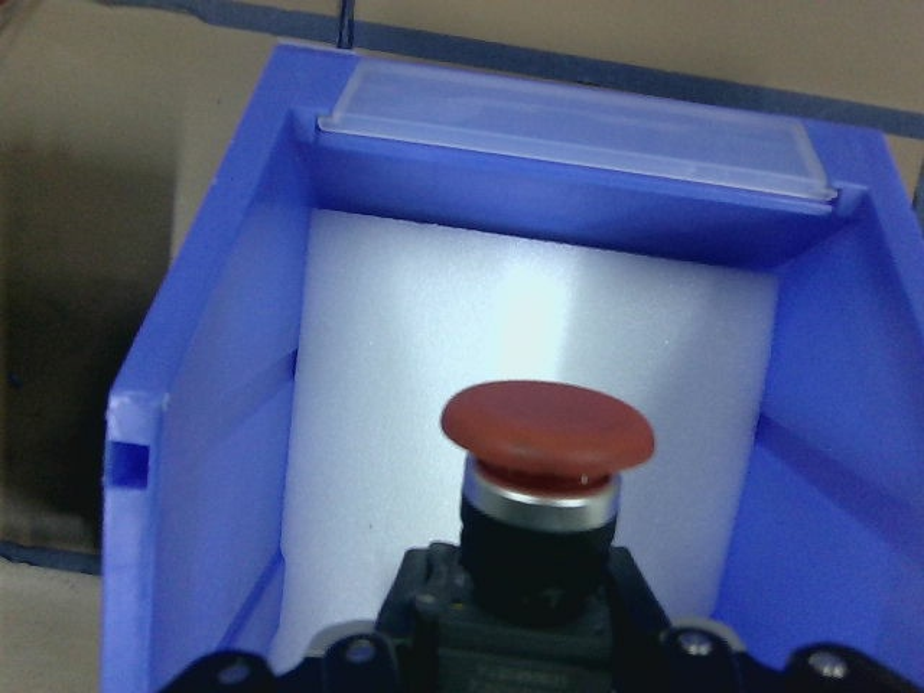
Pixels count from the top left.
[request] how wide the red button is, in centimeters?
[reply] approximately 4.3 cm
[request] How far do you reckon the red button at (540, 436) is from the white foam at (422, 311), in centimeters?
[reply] approximately 12.9 cm
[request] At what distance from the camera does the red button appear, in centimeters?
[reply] approximately 13.2 cm
